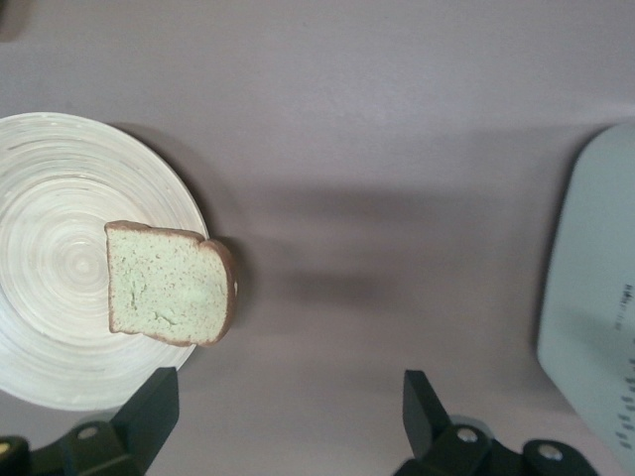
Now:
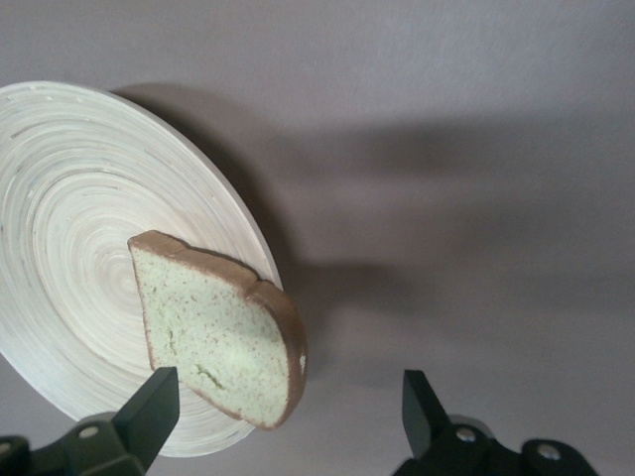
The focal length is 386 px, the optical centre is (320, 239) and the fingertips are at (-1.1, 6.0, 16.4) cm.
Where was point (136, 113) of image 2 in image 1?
[122, 135]
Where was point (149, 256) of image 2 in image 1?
[123, 233]
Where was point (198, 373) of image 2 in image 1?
[155, 318]
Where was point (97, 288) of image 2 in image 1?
[52, 271]
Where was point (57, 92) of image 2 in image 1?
[62, 120]
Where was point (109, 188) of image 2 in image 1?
[81, 190]
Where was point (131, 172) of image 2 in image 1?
[103, 176]
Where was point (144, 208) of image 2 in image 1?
[108, 204]
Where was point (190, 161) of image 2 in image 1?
[156, 165]
